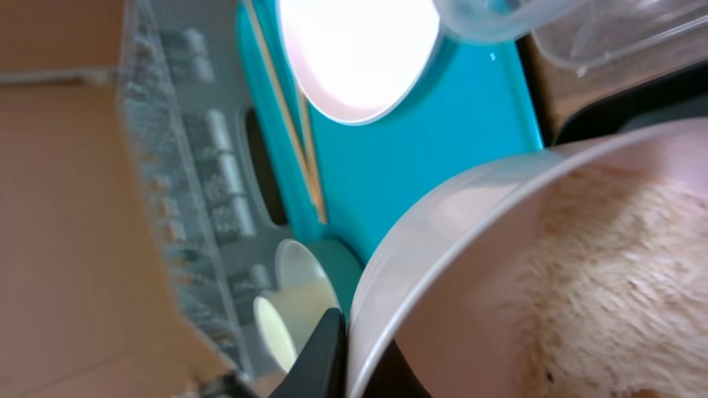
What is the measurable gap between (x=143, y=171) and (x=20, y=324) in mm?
399

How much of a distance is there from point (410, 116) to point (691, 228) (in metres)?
0.181

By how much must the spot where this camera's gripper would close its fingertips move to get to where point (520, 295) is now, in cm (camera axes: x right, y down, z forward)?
(5.7, -0.2, 2.6)

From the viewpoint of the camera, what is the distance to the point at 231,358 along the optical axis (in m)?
0.484

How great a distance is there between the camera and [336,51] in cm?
29.2

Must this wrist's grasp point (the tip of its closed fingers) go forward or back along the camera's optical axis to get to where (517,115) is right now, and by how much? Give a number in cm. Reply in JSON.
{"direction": "forward", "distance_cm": 10.2}

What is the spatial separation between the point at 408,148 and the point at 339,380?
21.7 centimetres

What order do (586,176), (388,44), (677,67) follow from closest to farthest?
(586,176) < (677,67) < (388,44)

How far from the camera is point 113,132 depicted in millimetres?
914

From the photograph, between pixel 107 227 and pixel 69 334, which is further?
pixel 107 227

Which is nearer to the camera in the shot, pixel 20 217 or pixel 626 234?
pixel 626 234

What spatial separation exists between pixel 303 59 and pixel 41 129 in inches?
33.80

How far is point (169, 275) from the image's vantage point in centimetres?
81.8

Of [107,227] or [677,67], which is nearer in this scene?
[677,67]

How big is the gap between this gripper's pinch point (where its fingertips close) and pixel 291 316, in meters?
0.234

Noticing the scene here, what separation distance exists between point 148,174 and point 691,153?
0.906m

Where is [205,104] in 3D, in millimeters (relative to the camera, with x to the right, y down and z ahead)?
(-170, -108, 417)

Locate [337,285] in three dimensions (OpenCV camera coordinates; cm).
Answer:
(-1.1, 7.7, 31.3)

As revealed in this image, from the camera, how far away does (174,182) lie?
78.8cm

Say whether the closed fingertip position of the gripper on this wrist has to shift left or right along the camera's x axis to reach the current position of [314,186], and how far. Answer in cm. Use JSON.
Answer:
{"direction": "left", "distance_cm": 3.7}

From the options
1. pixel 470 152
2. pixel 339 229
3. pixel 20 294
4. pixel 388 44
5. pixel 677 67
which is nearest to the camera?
pixel 677 67

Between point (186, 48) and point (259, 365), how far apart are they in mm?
378

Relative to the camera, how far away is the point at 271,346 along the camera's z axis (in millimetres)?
354

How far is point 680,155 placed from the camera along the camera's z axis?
8.5 centimetres

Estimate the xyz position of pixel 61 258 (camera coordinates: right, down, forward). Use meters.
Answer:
(-0.657, 0.138, 0.806)

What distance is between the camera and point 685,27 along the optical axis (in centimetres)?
13.6

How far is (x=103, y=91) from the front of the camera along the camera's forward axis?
91.8 cm
